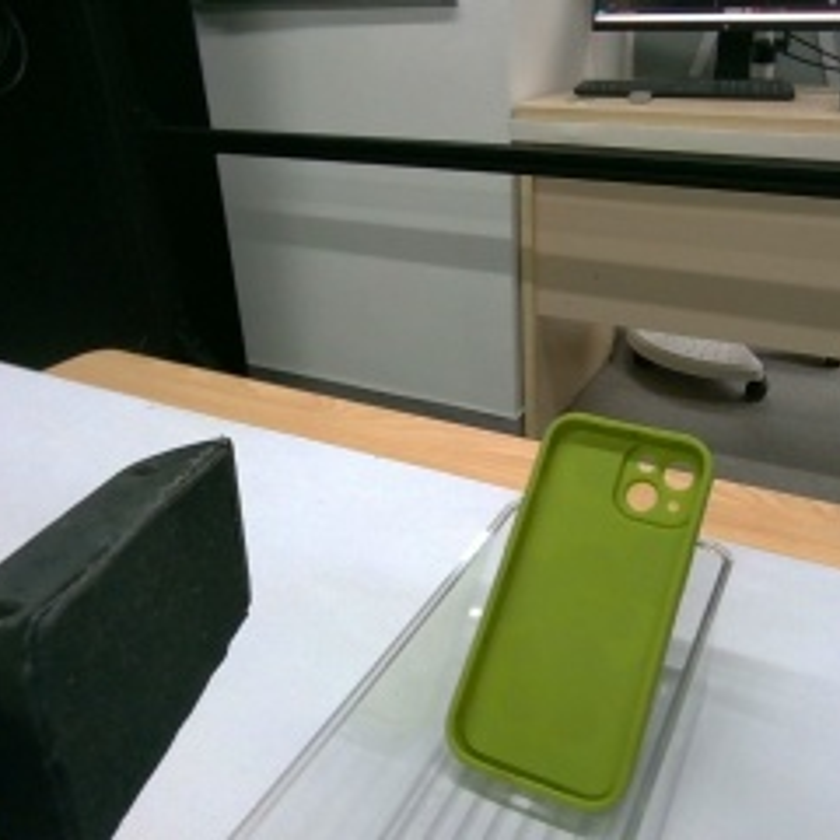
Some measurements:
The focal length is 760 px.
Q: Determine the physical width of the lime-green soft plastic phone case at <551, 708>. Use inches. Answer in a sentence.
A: Side to side, the width of the lime-green soft plastic phone case at <551, 708> is about 3.0 in.
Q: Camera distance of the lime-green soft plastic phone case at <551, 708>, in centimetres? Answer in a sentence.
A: The camera is separated from the lime-green soft plastic phone case at <551, 708> by 29.8 cm.
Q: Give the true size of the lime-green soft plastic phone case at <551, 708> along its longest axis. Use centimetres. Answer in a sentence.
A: The actual length of the lime-green soft plastic phone case at <551, 708> is close to 15.2 cm.
